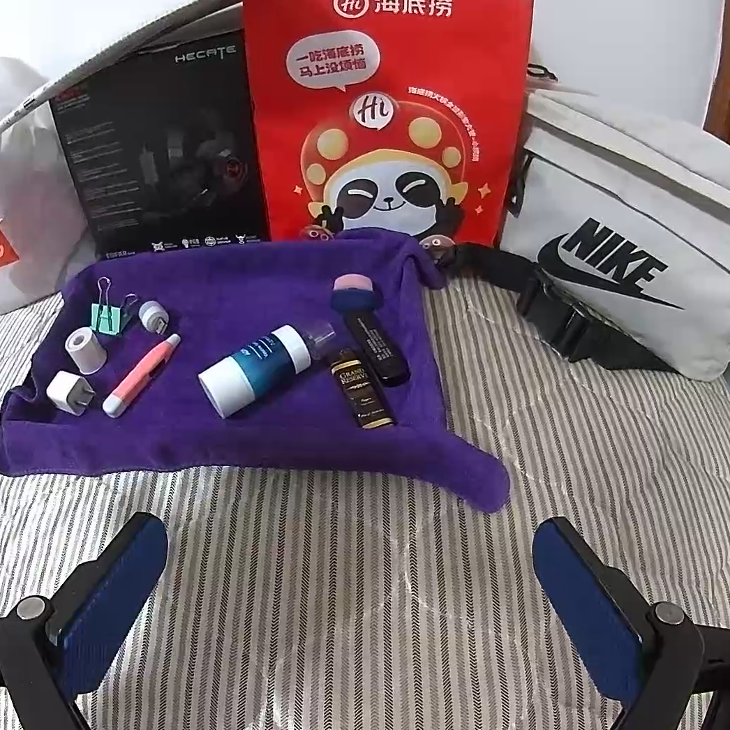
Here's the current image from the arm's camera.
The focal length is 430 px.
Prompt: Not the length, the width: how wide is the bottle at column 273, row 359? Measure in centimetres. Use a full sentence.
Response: To fit around the bottle at column 273, row 359, the fingers should spread 3.7 centimetres.

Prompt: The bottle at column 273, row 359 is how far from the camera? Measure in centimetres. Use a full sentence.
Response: Looking through the camera, the bottle at column 273, row 359 is about 29.1 centimetres away.

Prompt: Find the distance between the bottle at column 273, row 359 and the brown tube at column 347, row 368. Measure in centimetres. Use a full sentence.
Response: In the real scene, the bottle at column 273, row 359 and the brown tube at column 347, row 368 are separated by 5.5 centimetres, point to point.

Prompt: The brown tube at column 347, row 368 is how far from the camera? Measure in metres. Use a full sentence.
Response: The range from the camera to the brown tube at column 347, row 368 is 0.311 metres.

